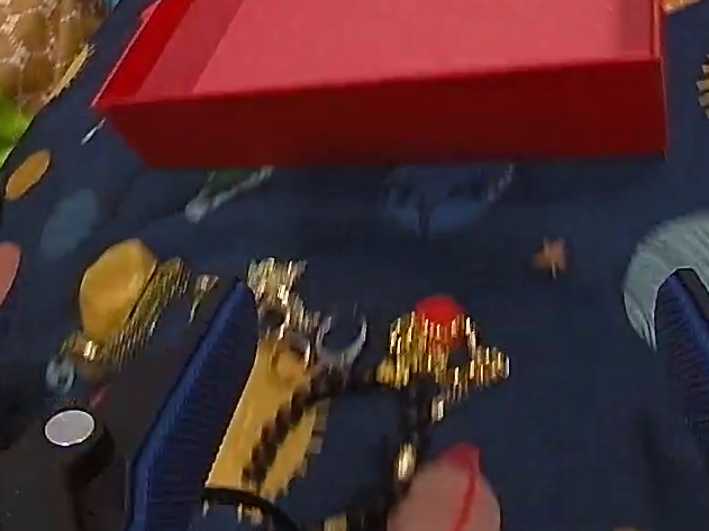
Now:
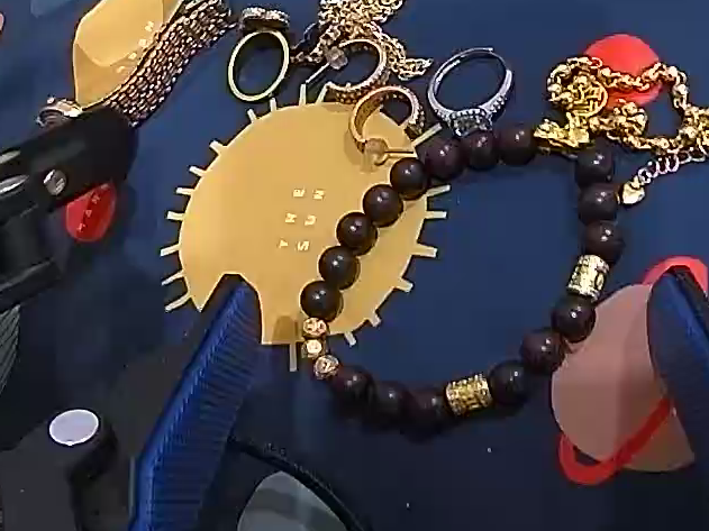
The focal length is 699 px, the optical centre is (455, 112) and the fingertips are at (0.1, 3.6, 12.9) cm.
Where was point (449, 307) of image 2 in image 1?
[327, 487]
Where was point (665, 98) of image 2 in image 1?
[462, 346]
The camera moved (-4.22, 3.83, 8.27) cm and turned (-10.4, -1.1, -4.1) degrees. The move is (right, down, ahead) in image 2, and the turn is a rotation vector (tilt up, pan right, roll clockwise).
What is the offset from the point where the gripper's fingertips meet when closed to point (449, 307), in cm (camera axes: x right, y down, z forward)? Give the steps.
Match in image 1: (327, 487)
Lens distortion: too large to triangulate
Estimated depth ≈ 13.1 cm
Right of the camera = (x - centre x) * depth / focal length = (449 - 455) * 13.1 / 699 = -0.1 cm
Down from the camera = (y - centre y) * depth / focal length = (307 - 112) * 13.1 / 699 = 3.7 cm
Offset = (right, down, depth) - fingertips = (-0.1, 3.7, 13.1) - (0.1, 3.6, 12.9) = (-0.2, 0.1, 0.2) cm
Between the fingers? yes
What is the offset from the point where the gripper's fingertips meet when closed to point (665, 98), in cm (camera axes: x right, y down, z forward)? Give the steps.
Match in image 1: (462, 346)
Lens distortion: small
Corrected for the turn = (462, 346) rotated by (10.4, 1.1, 4.1) degrees = (463, 212)
Parallax in x = 463 - 665 = -202 px
Pixels from centre = 463 - 455 = 8 px
Depth = (focal length * move right - pixels from centre * move ahead) / parallax = (699 * (-4.22) - 8 * 8.27) / (-202) = (-2949.78 - 66.16) / (-202) = -3015.94 / (-202) = 14.9 cm
Right of the camera ≈ 4.7 cm
Down from the camera ≈ -0.3 cm
Offset = (right, down, depth) - fingertips = (4.7, -0.3, 14.9) - (0.1, 3.6, 12.9) = (4.6, -3.9, 2.0) cm
Between the fingers? no
